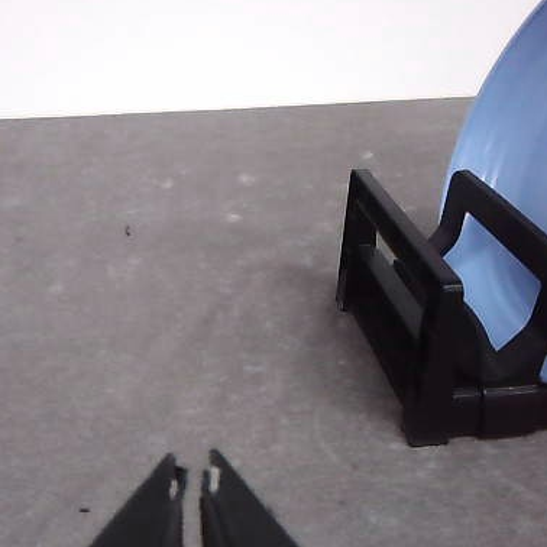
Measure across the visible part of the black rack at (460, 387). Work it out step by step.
Real size: about 12.7 cm
Edge pixels: (471, 173), (495, 435)
Apparent size = sqrt((495 - 471)^2 + (435 - 173)^2) = 263 px
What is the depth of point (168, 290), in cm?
39.7
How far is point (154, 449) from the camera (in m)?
0.287
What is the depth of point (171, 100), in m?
0.692
